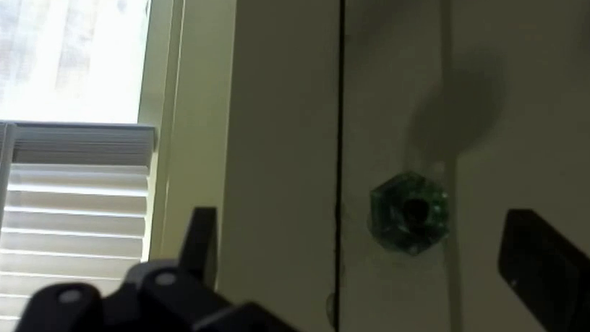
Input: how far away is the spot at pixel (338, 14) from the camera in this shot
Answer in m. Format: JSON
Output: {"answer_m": 0.234}
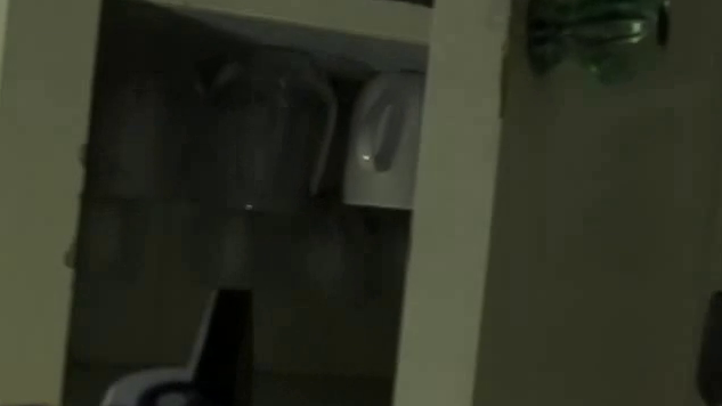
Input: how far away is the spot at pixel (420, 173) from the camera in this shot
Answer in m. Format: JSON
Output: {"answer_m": 0.219}
